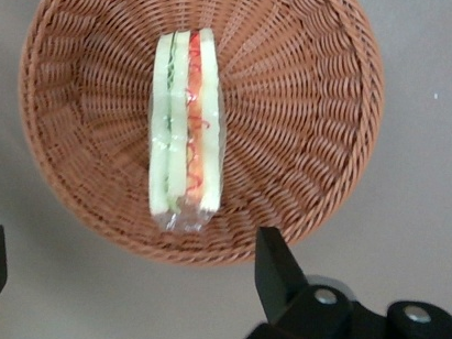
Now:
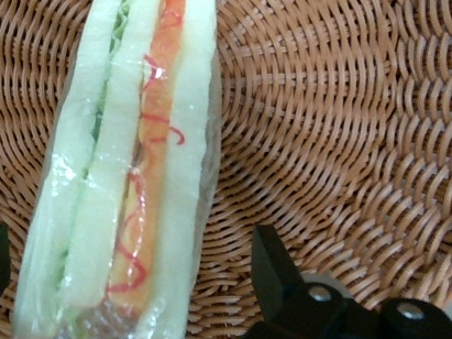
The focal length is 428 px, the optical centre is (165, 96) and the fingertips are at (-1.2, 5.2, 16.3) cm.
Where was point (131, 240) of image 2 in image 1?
[193, 170]
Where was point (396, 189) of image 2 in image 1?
[324, 139]
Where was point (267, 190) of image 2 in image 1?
[256, 148]
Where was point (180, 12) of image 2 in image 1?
[199, 64]
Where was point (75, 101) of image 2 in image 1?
[158, 114]
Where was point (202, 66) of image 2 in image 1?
[213, 91]
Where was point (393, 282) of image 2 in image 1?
[324, 186]
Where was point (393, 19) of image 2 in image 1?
[312, 48]
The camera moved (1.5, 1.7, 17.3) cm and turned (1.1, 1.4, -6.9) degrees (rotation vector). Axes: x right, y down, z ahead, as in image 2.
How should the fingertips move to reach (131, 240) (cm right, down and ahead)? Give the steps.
Same point in image 1: (193, 170)
Lens distortion: small
With the camera's turn undone = (193, 170) rotated by (-1.1, -1.4, 6.9) degrees = (173, 181)
Shift in y = 181 - 240 = -59 px
Pixels from centre = 181 - 96 = 85 px
Depth = (focal length · move down - pixels from centre · move ahead) / shift = (428 · 1.7 - 85 · 17.3) / (-59) = (727.6 - 1470.5) / (-59) = -742.9 / (-59) = 12.6 cm
Right of the camera = (x - centre x) · depth / focal length = (131 - 165) · 12.6 / 428 = -1.0 cm
Down from the camera = (y - centre y) · depth / focal length = (240 - 96) · 12.6 / 428 = 4.2 cm
From the fingertips = (right, down, depth) - fingertips = (-1.0, 4.2, 12.6) - (-1.2, 5.2, 16.3) = (0.2, -1.0, -3.7) cm
Between the fingers? maybe
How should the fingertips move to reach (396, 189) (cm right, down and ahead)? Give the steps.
Same point in image 1: (324, 139)
Lens distortion: small
With the camera's turn undone = (324, 139) rotated by (-1.1, -1.4, 6.9) degrees = (306, 165)
Shift in x = 306 - 396 = -90 px
Pixels from centre = 306 - 165 = 141 px
Depth = (focal length · move right - pixels from centre · move ahead) / shift = (428 · 1.5 - 141 · 17.3) / (-90) = (642 - 2439.3) / (-90) = -1797.3 / (-90) = 20.0 cm
Right of the camera = (x - centre x) · depth / focal length = (396 - 165) · 20.0 / 428 = 10.8 cm
Down from the camera = (y - centre y) · depth / focal length = (189 - 96) · 20.0 / 428 = 4.3 cm
From the fingertips = (right, down, depth) - fingertips = (10.8, 4.3, 20.0) - (-1.2, 5.2, 16.3) = (12.0, -0.9, 3.7) cm
Between the fingers? no
